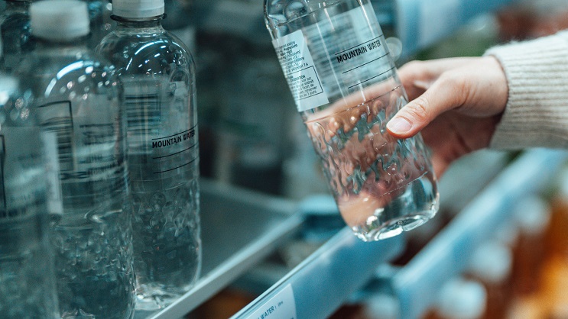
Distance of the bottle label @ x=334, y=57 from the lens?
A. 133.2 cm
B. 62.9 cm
B
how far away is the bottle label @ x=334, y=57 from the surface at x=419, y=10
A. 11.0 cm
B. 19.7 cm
B
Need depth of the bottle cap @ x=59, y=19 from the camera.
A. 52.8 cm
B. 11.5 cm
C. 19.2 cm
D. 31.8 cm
A
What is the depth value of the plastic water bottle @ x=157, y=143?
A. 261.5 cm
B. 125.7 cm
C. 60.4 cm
C
